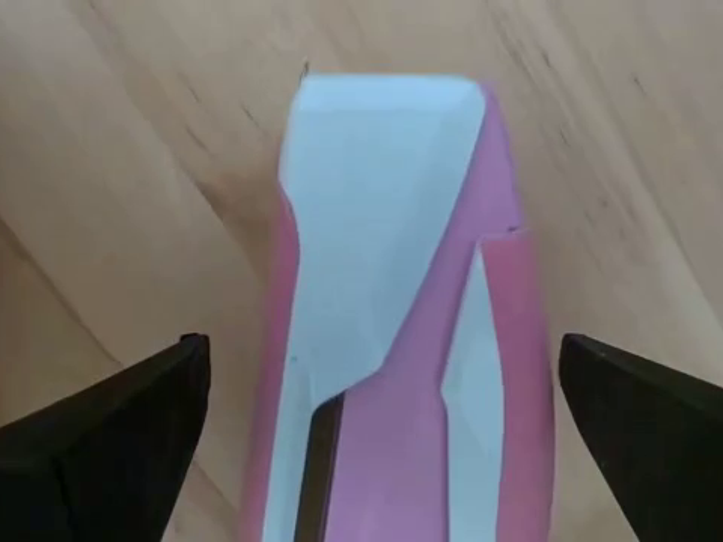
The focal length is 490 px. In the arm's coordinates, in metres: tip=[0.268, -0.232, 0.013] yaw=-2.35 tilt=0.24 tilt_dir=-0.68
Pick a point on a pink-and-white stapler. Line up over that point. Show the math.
Pink-and-white stapler: pixel (387, 301)
Going straight down, the gripper lands at: (392, 360)
Offset right in the image ≈ -0.003 m
Offset up in the image ≈ 0.016 m
Image right, in the arm's axes = (cos(yaw), sin(yaw)) = (cos(-2.35), sin(-2.35)) = (-0.703, -0.711)
Image up, in the arm's axes = (-sin(yaw), cos(yaw)) = (0.711, -0.703)
Move = offset right * image right + offset up * image up = -0.003 * (-0.703, -0.711) + 0.016 * (0.711, -0.703) = (0.013, -0.009) m
New position = tip + move = (0.268, -0.232) + (0.013, -0.009) = (0.281, -0.241) m
Distance to move = sqrt(0.013^2 + (-0.009)^2) = 0.016 m
Already lined up (within 0.02 m)? 0.016 < 0.02, so yes
